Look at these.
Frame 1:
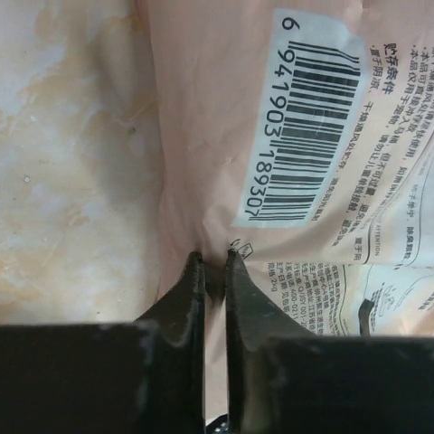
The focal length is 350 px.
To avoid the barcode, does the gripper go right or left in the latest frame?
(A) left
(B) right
(A) left
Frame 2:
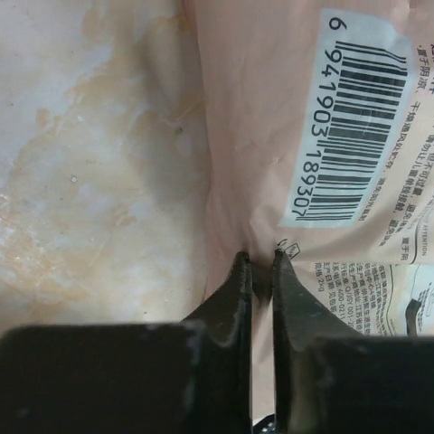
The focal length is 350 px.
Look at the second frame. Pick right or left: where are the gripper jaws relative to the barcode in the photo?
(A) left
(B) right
(A) left
